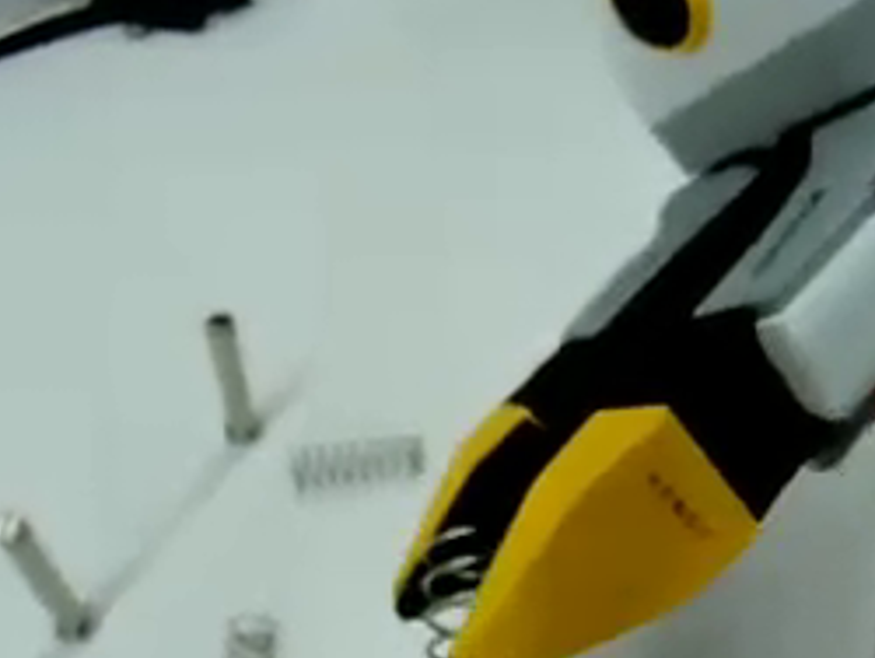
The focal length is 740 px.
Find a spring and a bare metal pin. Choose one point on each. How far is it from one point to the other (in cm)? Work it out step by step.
Spring: pixel (358, 463), depth ≈ 28.7 cm
Bare metal pin: pixel (71, 614), depth ≈ 21.5 cm
Offset in the image plane ≈ 10.1 cm
Depth offset = 28.7 - 21.5 = 7.2 cm
Distance = sqrt(offset in the image plane^2 + depth offset^2) = sqrt(10.1^2 + 7.2^2) = 12.4 cm
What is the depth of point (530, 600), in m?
0.106
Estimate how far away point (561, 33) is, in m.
0.762
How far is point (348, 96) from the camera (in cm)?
58.9
